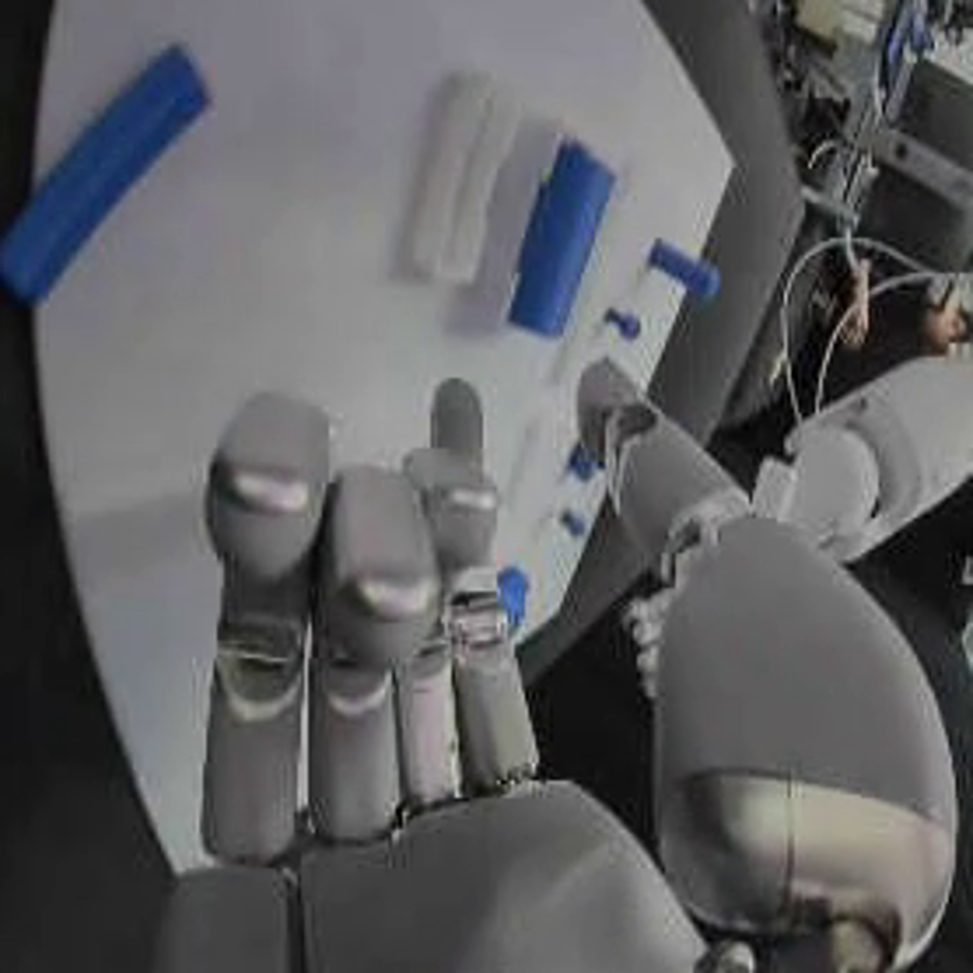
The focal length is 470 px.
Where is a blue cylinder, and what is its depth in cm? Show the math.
Position in the image: (554, 236)
Edges: (525, 228), (592, 251)
Size in the image = sqrt((592 - 525)^2 + (251 - 228)^2) = 71 px
Real size ≈ 2.8 cm
Distance from the camera = focal length * real size / size in the image = 470 * 2.8 / 71 = 18.5 cm
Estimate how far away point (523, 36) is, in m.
0.132
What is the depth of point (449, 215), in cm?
14.8
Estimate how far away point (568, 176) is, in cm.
16.0
